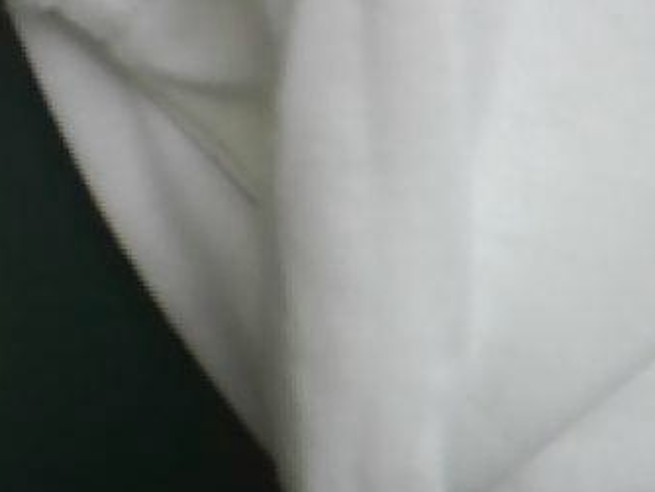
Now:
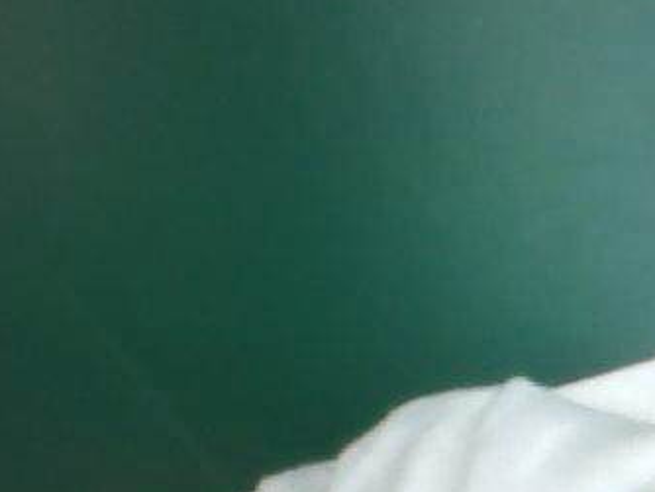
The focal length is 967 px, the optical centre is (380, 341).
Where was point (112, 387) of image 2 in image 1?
out of view
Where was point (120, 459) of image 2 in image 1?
out of view
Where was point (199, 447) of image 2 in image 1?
out of view
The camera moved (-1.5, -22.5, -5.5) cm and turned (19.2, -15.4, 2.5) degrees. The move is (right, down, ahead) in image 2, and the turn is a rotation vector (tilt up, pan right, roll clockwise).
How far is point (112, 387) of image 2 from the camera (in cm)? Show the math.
Match in image 1: out of view, so can't triangulate
Depth ≈ 17.4 cm
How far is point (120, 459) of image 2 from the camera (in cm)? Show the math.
Match in image 1: out of view, so can't triangulate
Depth ≈ 17.3 cm
